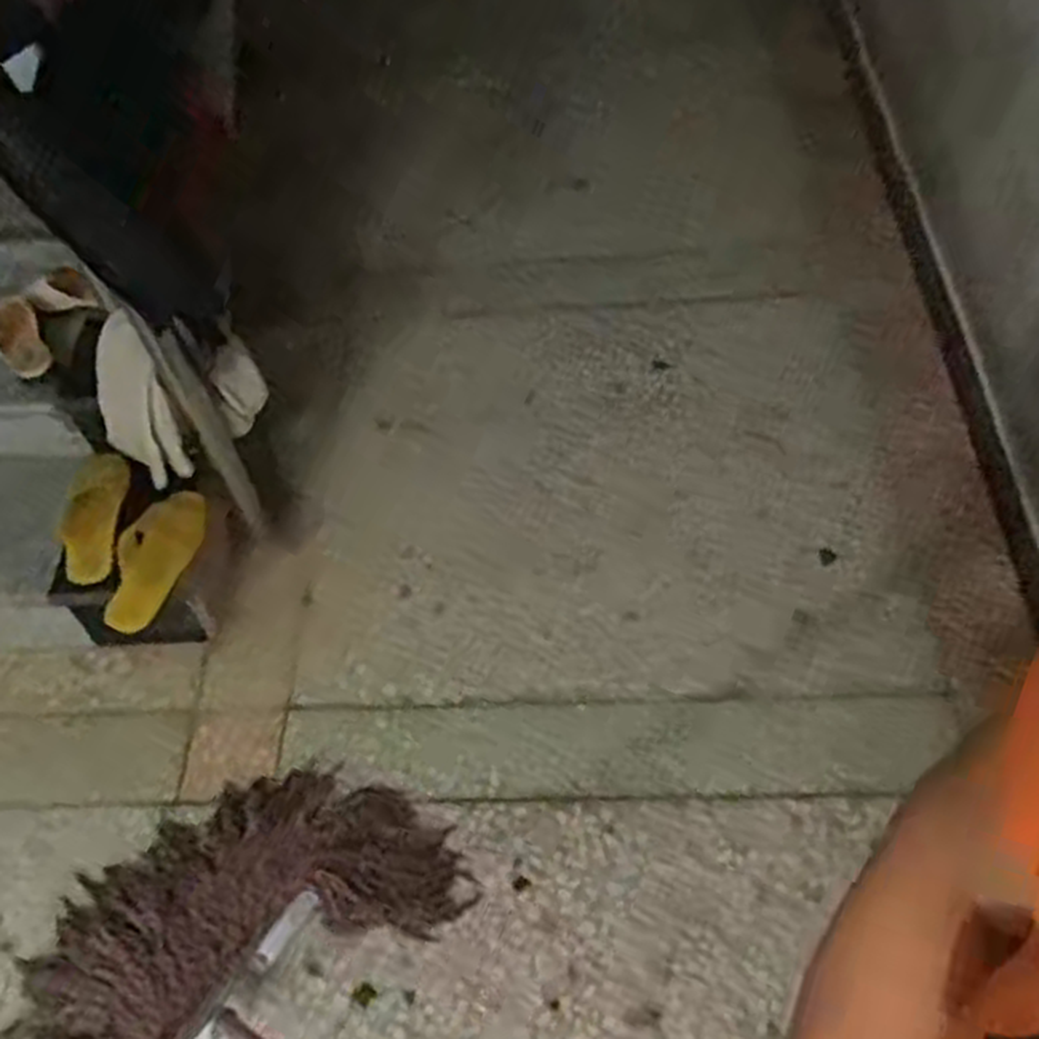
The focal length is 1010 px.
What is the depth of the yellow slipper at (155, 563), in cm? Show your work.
Edge pixels: (195, 491), (107, 627)
Real span parallel to the image plane ≈ 24.4 cm
Span in the image = √((195 - 107)² + (627 - 491)²) = 162 px
Distance from the camera = focal length × real span / span in the image = 1010 × 24.4 / 162 = 152.1 cm
